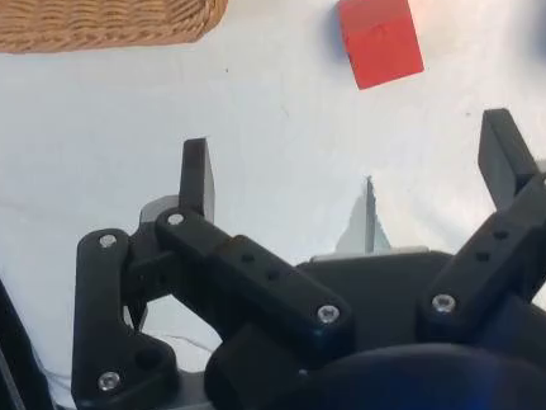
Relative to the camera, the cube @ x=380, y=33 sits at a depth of 54.1cm.
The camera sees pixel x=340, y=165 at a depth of 69.0cm.
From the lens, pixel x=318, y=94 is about 63.8cm away.
